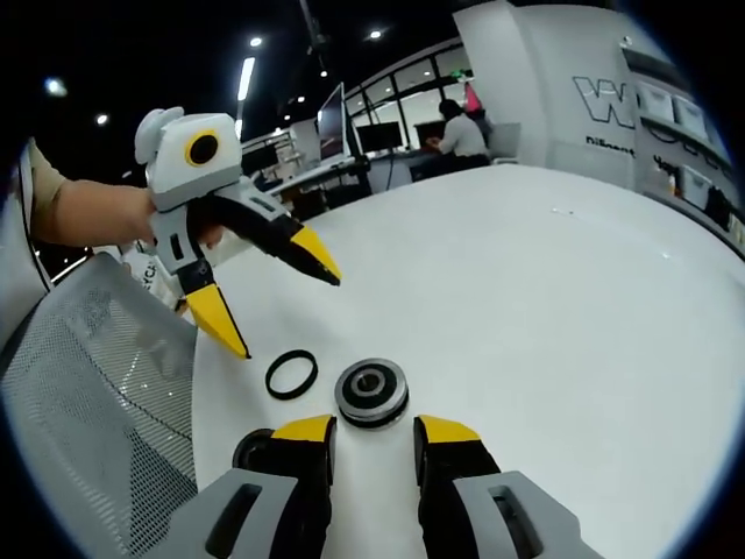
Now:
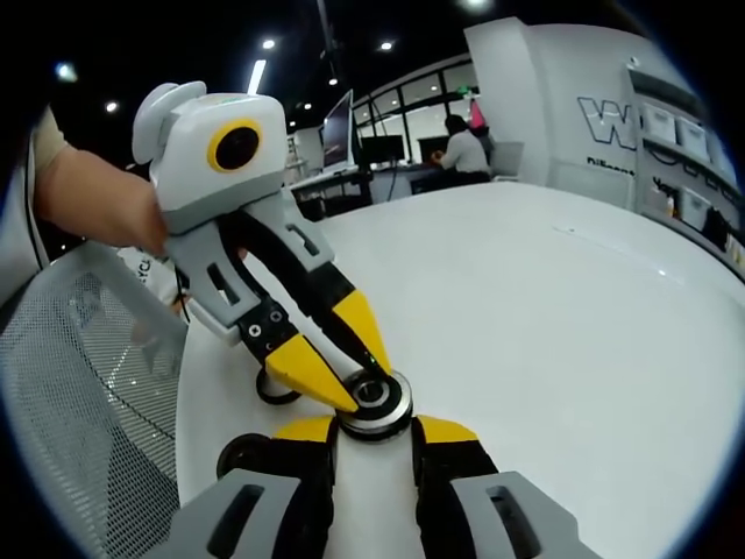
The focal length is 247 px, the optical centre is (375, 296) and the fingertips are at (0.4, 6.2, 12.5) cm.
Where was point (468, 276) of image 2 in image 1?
[465, 264]
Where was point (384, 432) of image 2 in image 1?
[381, 418]
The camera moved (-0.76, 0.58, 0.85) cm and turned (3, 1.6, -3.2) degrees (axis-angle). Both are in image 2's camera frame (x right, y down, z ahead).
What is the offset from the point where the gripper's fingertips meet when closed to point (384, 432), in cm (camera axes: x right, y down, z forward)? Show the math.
Same point in image 1: (381, 418)
Lens distortion: too large to triangulate
Depth by eye ~ 11.1 cm
Right of the camera ~ 0.5 cm
Down from the camera ~ 6.8 cm
Offset = (right, down, depth) - fingertips = (0.5, 6.8, 11.1) - (0.4, 6.2, 12.5) = (0.1, 0.6, -1.4) cm
Would the fingertips close on that exact spot? yes
